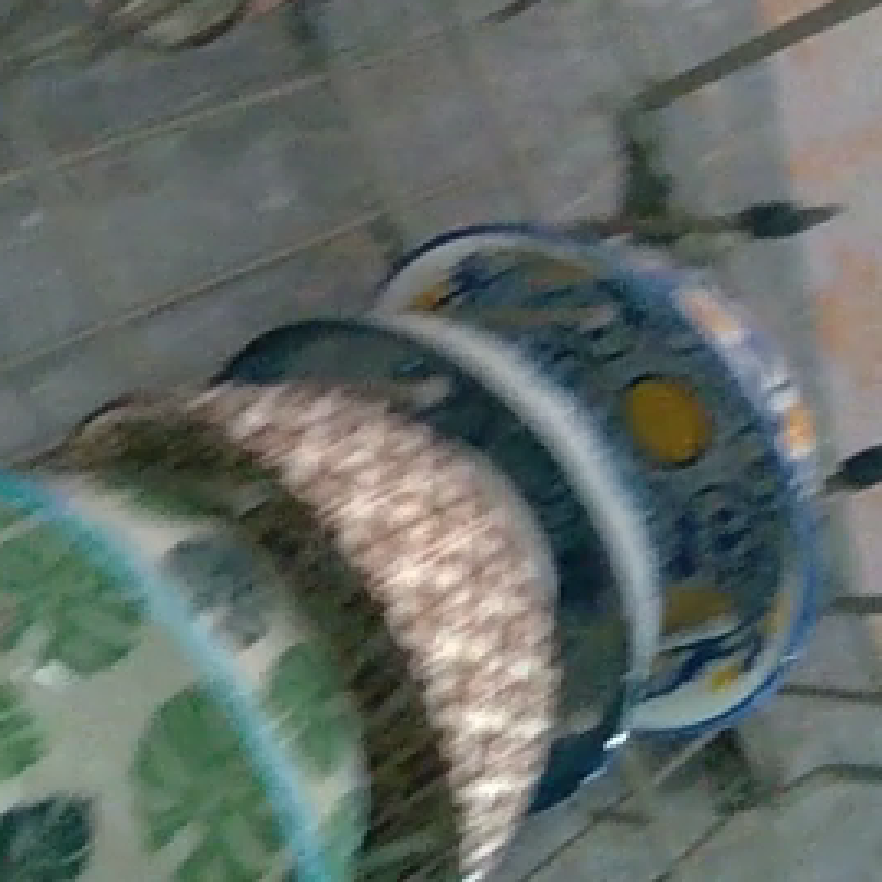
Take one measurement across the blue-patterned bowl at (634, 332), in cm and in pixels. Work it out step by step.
Real span ≈ 10.6 cm
Opposite edges: (518, 228), (782, 670)
Apparent span = √((782 − 518)² + (670 − 228)²) = 515 px
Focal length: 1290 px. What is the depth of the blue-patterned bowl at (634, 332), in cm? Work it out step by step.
Distance = focal length × real span ÷ apparent span = 1290 × 10.6 ÷ 515 = 26.6 cm
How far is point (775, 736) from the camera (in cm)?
42.9
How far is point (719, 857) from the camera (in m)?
0.408
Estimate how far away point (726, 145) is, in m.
0.468
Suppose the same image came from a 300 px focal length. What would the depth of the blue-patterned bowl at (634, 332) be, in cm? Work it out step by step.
Distance = focal length × real span ÷ apparent span = 300 × 10.6 ÷ 515 = 6.2 cm
